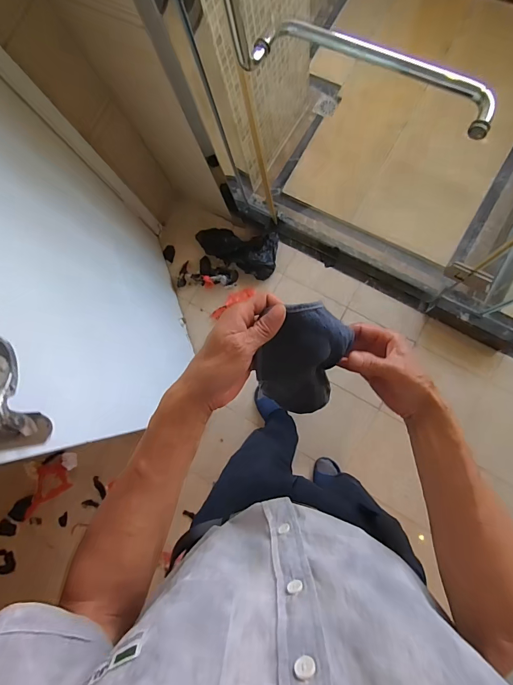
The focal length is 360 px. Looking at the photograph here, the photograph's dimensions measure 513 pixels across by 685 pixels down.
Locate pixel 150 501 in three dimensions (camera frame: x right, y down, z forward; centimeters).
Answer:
(-10.6, 15.8, 35.7)

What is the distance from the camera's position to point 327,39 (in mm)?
658

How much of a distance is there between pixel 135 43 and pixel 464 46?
132.3 cm

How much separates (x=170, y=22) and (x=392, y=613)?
97.5cm

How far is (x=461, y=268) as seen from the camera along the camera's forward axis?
1033 millimetres

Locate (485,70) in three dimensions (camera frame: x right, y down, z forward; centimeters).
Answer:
(93.2, -110.7, 146.1)

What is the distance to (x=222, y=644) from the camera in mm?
232

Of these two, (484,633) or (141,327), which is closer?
(484,633)

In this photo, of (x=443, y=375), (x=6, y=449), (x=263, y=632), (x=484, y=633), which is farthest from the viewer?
(x=443, y=375)

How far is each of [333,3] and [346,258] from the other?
118.6cm

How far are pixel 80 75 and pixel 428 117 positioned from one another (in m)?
1.267

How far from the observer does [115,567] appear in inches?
13.39

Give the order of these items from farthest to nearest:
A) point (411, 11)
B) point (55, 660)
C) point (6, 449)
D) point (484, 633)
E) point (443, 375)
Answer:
point (411, 11), point (443, 375), point (6, 449), point (484, 633), point (55, 660)

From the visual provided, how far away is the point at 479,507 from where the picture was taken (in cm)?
37.2

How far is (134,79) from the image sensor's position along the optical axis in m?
1.144

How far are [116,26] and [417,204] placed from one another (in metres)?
1.222

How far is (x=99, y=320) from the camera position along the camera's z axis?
2.829ft

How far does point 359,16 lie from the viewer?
5.275ft

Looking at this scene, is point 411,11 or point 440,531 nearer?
point 440,531

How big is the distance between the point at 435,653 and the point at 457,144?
1.714 m

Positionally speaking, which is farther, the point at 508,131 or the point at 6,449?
the point at 508,131

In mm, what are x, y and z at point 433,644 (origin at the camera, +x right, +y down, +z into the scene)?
(114, 193, 230)

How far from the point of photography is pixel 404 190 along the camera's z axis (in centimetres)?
151.7
